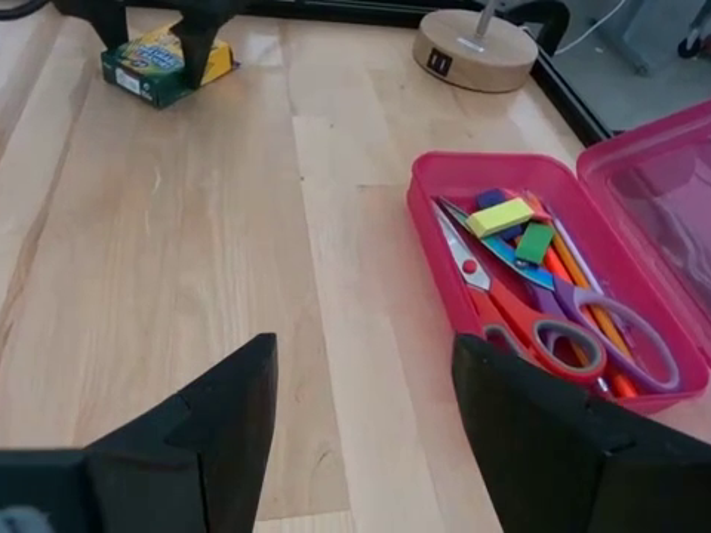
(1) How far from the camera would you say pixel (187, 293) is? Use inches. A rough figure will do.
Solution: 12 inches
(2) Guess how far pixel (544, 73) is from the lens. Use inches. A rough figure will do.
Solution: 23 inches
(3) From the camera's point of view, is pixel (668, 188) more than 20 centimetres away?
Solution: yes
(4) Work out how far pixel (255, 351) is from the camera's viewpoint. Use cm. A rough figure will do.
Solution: 9 centimetres
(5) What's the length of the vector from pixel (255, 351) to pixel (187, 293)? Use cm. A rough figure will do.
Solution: 23 centimetres
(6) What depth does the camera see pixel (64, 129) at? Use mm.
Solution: 385 millimetres
